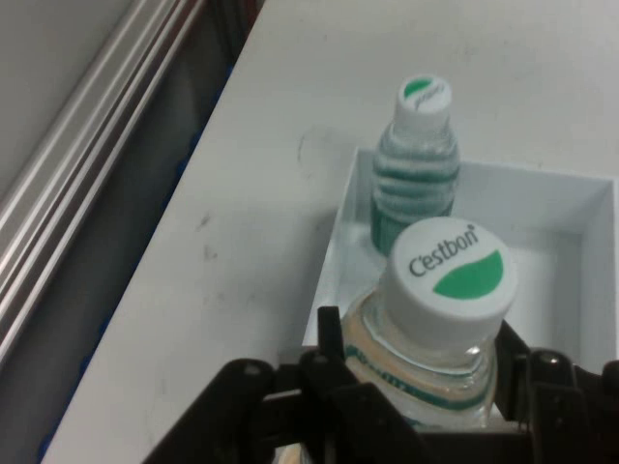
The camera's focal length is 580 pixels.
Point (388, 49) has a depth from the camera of 64cm.
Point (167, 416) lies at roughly 44cm from the camera.
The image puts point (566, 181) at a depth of 44cm.
